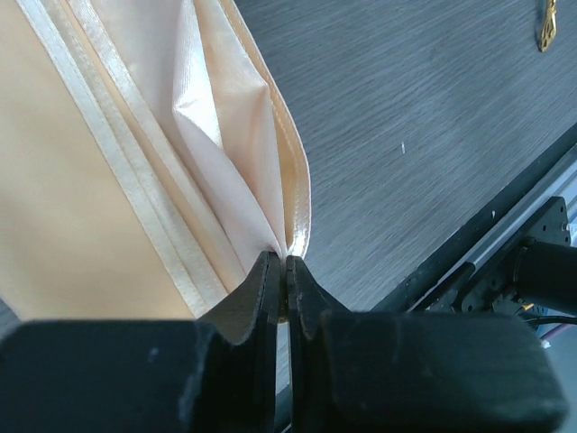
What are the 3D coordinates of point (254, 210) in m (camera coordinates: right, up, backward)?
(-0.015, 0.003, -0.156)

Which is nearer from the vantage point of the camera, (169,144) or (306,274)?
(306,274)

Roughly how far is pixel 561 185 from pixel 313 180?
0.346 metres

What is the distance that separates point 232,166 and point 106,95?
0.067 m

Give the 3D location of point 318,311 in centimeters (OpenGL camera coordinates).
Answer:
(0.7, -2.3, -8.6)

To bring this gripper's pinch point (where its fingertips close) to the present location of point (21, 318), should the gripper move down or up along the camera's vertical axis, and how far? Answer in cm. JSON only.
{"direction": "down", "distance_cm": 2.7}

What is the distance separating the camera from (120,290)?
17.5 centimetres

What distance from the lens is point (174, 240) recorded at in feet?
0.602

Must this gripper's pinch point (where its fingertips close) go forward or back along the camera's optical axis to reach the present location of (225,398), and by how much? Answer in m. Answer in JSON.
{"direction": "back", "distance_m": 0.104}

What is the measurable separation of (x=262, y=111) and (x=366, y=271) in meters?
0.148

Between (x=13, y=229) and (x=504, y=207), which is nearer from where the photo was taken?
(x=13, y=229)

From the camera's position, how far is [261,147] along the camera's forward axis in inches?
6.62

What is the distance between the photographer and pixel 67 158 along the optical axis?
0.160 meters

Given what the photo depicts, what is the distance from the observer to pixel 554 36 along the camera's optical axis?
361 millimetres

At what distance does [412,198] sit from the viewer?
0.923ft

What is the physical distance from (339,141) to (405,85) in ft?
0.248

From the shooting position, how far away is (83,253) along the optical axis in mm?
166

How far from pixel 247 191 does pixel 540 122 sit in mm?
361

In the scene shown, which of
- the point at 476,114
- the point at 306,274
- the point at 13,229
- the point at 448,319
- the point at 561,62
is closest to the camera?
the point at 448,319

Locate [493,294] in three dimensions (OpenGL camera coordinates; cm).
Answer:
(19.6, -7.3, -33.8)

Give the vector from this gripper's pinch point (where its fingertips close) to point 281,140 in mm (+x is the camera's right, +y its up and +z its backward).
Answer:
(0, 54, -14)

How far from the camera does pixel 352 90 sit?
24.0 centimetres

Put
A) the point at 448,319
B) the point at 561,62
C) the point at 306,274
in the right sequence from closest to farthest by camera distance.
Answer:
the point at 448,319 → the point at 306,274 → the point at 561,62

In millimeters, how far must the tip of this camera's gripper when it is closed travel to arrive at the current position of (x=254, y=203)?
29

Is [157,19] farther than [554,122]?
No

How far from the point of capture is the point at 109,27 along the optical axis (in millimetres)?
162
